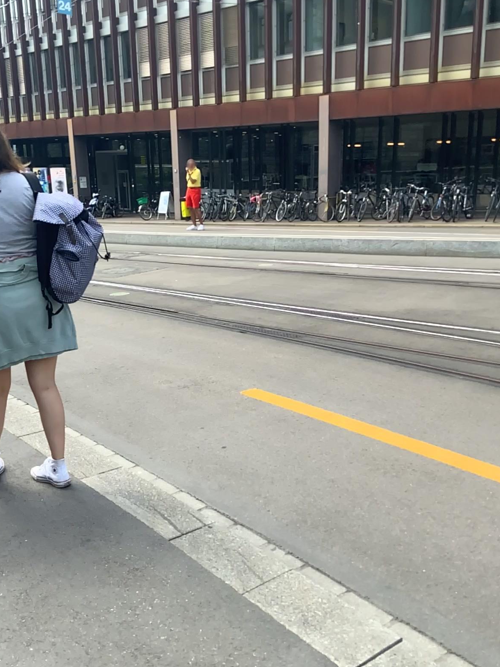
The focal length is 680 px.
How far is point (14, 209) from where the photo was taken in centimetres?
292

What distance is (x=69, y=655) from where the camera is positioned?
6.71 ft

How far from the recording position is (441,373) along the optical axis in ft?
16.1

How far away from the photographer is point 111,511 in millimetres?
2927

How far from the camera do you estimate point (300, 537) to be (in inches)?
113

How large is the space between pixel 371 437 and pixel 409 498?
0.74m

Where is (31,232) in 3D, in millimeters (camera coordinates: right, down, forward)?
(-957, -442, 2976)

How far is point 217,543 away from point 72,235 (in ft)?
4.61

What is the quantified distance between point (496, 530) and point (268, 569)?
1.03 meters

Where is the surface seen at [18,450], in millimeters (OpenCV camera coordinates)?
(-1264, 638, 3721)

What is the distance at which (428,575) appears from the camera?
101 inches

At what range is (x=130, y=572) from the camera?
97.5 inches

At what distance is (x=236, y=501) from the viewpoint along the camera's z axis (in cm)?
320

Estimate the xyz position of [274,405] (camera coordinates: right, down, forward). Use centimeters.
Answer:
(16, 47, 447)

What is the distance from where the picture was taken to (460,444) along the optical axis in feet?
12.3

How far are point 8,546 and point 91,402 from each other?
204 cm
